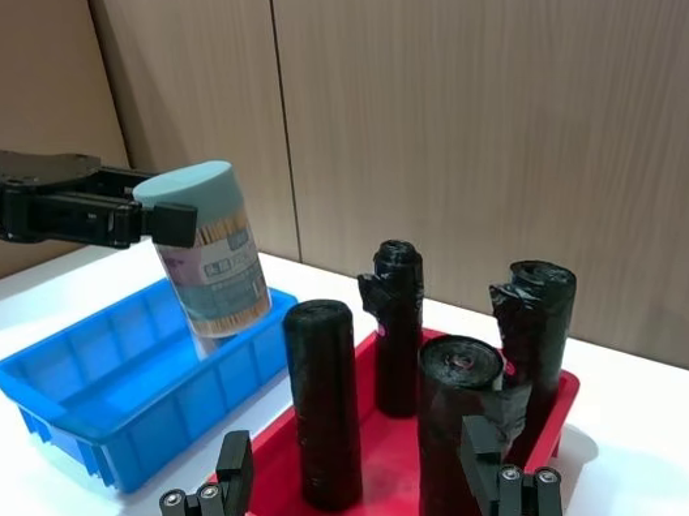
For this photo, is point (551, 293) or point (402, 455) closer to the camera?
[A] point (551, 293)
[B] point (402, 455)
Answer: [A] point (551, 293)
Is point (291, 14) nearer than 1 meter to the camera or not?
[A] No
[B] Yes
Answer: [B] Yes
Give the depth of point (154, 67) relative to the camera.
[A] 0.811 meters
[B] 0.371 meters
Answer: [A] 0.811 meters
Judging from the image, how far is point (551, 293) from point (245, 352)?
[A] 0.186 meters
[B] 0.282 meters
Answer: [B] 0.282 meters
